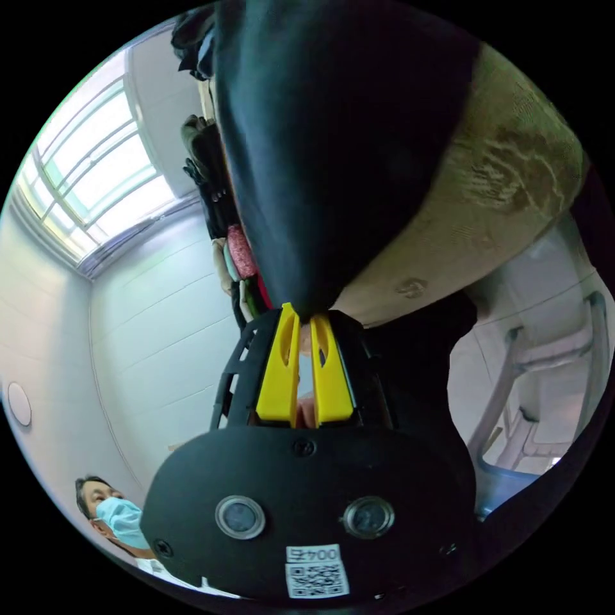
- What's the distance to the surface at x=236, y=243 from the camera position? I need it in centimeters. Digits only.
= 108
- Is the surface at x=175, y=223 nearer to the camera than the surface at x=197, y=394, or the other way round?
= surface at x=197, y=394
- Judging from the image, how far is the surface at x=187, y=232 from the surface at x=170, y=360? I need it in centimeters. Digits only.
= 193
- Need to know how much deeper the surface at x=191, y=261 is than the surface at x=157, y=367. I need it in centimeters. Digits only.
= 46
- Checking: how far is the surface at x=187, y=232 from my camera right now? I need it in centimeters. Digits only.
= 228
- How far does the surface at x=170, y=360 lie from the point of view of this shot? I need it in centimeters. Digits only.
= 178
